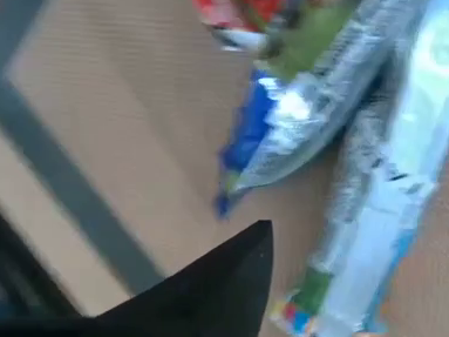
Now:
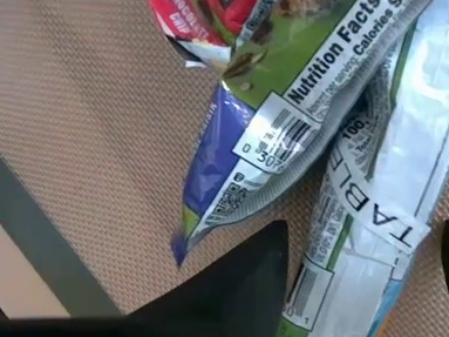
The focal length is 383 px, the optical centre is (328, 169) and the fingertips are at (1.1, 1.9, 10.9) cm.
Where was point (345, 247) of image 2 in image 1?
[362, 202]
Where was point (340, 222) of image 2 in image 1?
[358, 180]
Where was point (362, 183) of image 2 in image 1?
[377, 147]
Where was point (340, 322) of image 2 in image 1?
[357, 270]
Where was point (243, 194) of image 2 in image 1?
[276, 158]
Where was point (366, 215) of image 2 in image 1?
[380, 174]
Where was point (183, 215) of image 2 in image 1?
[222, 179]
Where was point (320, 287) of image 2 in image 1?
[340, 237]
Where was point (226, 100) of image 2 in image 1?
[260, 78]
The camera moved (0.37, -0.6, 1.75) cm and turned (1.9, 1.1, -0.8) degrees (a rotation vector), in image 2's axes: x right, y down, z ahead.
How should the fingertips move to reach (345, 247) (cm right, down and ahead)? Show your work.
Same point in image 1: (362, 202)
Lens distortion: small
With the camera's turn undone = (362, 202) rotated by (-1.9, -1.1, 0.8) degrees = (354, 215)
Disparity in y = 215 − 247 = -32 px
Pixels from centre = 215 − 169 = 46 px
Depth = (focal length × move down − pixels from centre × move ahead) ÷ disparity = (383 × (-0.6) − 46 × 1.75) ÷ (-32) = (-229.8 − 80.5) ÷ (-32) = -310.3 ÷ (-32) = 9.7 cm
Right of the camera = (x − centre x) × depth ÷ focal length = (345 − 328) × 9.7 ÷ 383 = 0.4 cm
Down from the camera = (y − centre y) × depth ÷ focal length = (247 − 169) × 9.7 ÷ 383 = 2.0 cm
From the fingertips = (right, down, depth) − fingertips = (0.4, 2.0, 9.7) − (1.1, 1.9, 10.9) = (-0.7, 0.1, -1.2) cm
Between the fingers? yes
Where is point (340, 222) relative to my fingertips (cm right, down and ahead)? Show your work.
Same point in image 1: (358, 180)
Lens distortion: small
With the camera's turn undone = (358, 180) rotated by (-1.9, -1.1, 0.8) degrees = (350, 193)
Disparity in y = 193 − 222 = -29 px
Pixels from centre = 193 − 169 = 24 px
Depth = (focal length × move down − pixels from centre × move ahead) ÷ disparity = (383 × (-0.6) − 24 × 1.75) ÷ (-29) = (-229.8 − 42) ÷ (-29) = -271.8 ÷ (-29) = 9.4 cm
Right of the camera = (x − centre x) × depth ÷ focal length = (340 − 328) × 9.4 ÷ 383 = 0.3 cm
Down from the camera = (y − centre y) × depth ÷ focal length = (222 − 169) × 9.4 ÷ 383 = 1.3 cm
From the fingertips = (right, down, depth) − fingertips = (0.3, 1.3, 9.4) − (1.1, 1.9, 10.9) = (-0.8, -0.6, -1.5) cm
Between the fingers? maybe
